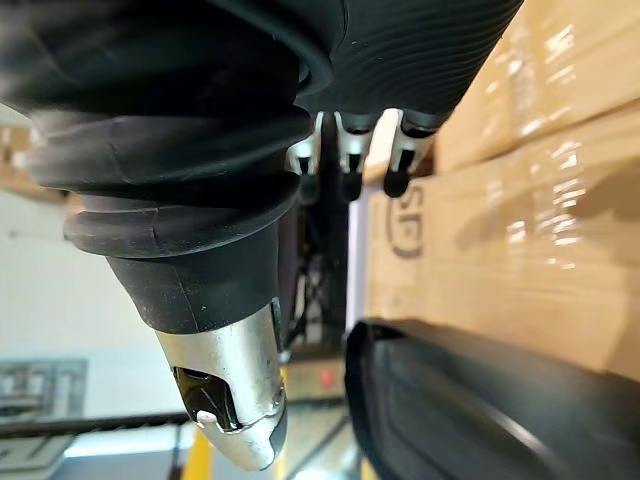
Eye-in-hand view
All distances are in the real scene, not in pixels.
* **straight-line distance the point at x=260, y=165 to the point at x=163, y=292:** 3.5 cm
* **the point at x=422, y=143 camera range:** 13.9 cm
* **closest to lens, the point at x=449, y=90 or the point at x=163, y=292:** The point at x=163, y=292
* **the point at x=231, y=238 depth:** 6.1 cm
